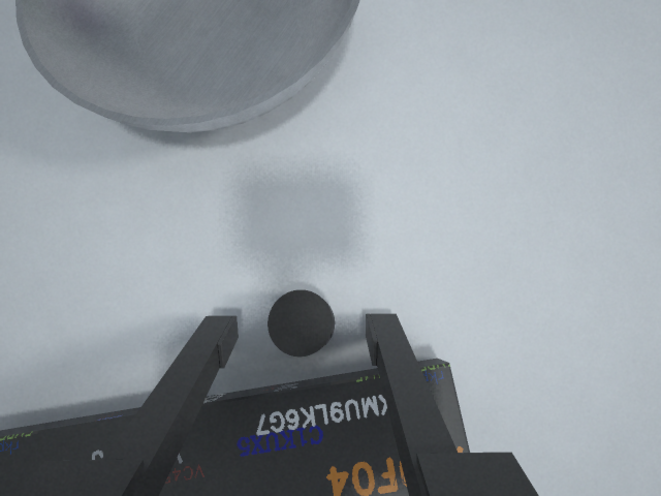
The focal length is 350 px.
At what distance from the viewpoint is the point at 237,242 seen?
6.56 inches

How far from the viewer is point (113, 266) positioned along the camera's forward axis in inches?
6.61

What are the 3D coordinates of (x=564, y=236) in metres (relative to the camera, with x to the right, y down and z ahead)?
(0.105, -0.005, 0.158)

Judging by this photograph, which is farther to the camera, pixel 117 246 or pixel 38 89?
pixel 38 89

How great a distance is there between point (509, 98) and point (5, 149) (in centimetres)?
26.2

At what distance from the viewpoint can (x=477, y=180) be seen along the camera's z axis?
0.544ft

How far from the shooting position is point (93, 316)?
16.3 cm

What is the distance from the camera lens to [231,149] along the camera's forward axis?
0.177 meters

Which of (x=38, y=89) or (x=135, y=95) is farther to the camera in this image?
(x=38, y=89)

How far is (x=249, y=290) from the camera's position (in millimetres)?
161

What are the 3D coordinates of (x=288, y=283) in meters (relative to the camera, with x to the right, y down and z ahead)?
(-0.019, 0.016, 0.161)

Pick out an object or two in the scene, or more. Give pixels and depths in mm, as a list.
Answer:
- cap (301, 322): 139 mm
- bowl (182, 56): 187 mm

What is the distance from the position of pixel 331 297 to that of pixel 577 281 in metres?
0.108

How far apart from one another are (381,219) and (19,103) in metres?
0.206

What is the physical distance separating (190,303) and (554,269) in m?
0.164

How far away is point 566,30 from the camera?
7.09 inches

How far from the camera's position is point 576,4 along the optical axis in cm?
18.3
